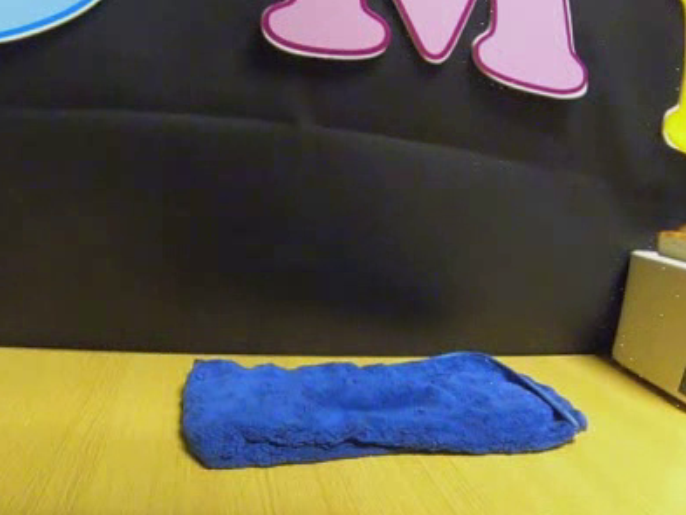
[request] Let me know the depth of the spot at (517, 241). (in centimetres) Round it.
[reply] 60 cm.
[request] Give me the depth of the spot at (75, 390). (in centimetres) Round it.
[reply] 45 cm.
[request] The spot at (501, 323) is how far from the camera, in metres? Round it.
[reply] 0.63 m.
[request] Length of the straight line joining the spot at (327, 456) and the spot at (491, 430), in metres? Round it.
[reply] 0.15 m.
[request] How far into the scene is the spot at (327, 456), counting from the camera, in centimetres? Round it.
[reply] 39 cm.
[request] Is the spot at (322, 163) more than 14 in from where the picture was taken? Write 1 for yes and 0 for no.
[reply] 1
